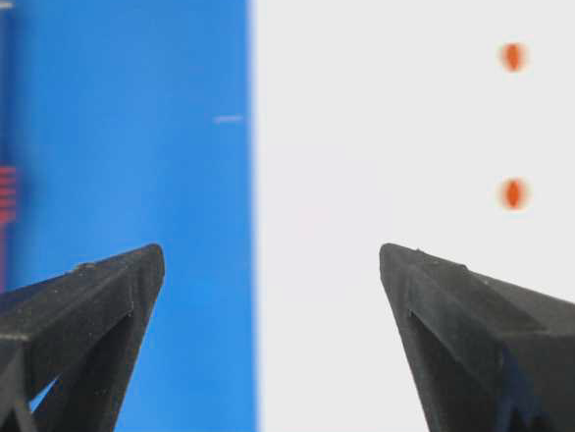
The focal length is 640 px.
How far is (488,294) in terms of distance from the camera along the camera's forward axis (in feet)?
0.359

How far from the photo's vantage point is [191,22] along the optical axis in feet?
0.956

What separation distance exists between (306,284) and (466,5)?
5.96 inches

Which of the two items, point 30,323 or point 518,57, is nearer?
point 30,323

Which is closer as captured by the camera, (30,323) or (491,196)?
(30,323)

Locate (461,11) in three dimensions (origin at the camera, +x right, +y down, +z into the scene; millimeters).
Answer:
(82, -96, 304)

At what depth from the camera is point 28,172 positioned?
280 mm

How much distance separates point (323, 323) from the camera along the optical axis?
29.7 cm

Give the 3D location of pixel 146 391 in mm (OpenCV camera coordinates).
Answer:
(-64, 79, 287)

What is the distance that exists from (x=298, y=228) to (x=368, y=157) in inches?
1.85

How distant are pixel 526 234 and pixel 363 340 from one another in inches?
3.55

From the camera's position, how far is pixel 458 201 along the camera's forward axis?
0.300 m

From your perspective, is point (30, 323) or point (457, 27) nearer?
point (30, 323)

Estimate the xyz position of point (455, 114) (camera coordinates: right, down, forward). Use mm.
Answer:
(79, -47, 301)

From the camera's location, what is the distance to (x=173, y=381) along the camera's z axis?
28.8cm

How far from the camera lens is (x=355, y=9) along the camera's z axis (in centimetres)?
30.2

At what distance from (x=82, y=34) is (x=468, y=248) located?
7.88 inches

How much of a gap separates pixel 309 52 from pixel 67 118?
0.373 ft

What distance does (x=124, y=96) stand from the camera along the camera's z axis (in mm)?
286

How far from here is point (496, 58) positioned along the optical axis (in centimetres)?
30.2

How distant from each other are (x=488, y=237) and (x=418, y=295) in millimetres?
179
